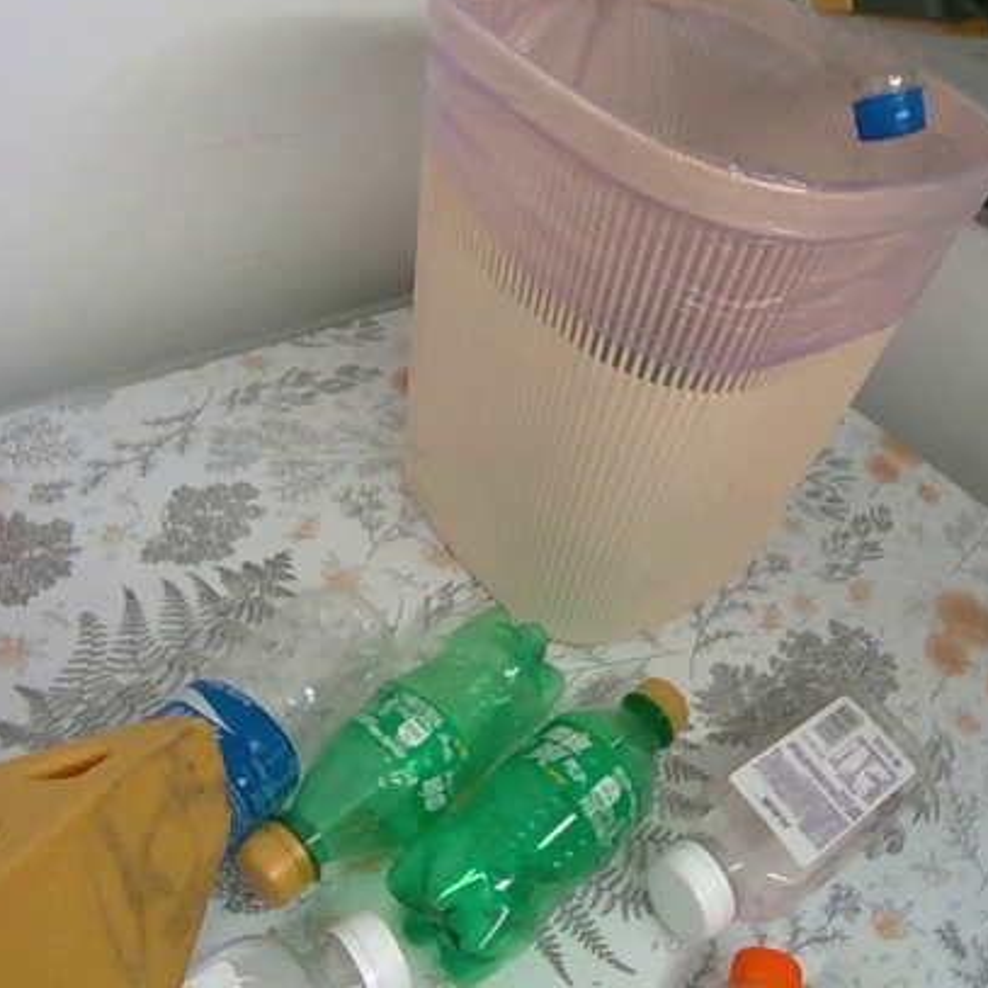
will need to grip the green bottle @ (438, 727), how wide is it 5.5 cm
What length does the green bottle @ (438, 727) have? 16.1 cm
